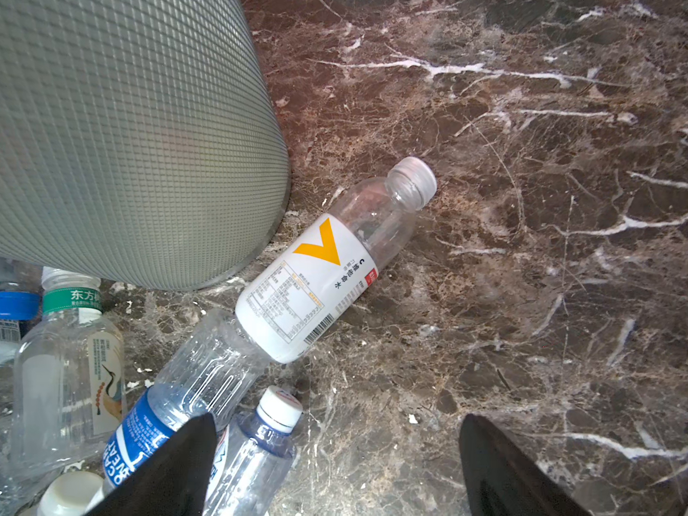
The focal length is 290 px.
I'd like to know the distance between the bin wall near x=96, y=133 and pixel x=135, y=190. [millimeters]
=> approx 34 mm
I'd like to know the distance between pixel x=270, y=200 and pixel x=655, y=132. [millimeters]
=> approx 364 mm
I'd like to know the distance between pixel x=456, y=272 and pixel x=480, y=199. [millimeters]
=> approx 73 mm
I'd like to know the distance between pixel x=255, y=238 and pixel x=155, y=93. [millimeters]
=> approx 145 mm
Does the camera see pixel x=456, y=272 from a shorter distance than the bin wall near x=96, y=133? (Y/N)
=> N
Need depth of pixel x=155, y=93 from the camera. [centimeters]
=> It's about 13.1 cm away.
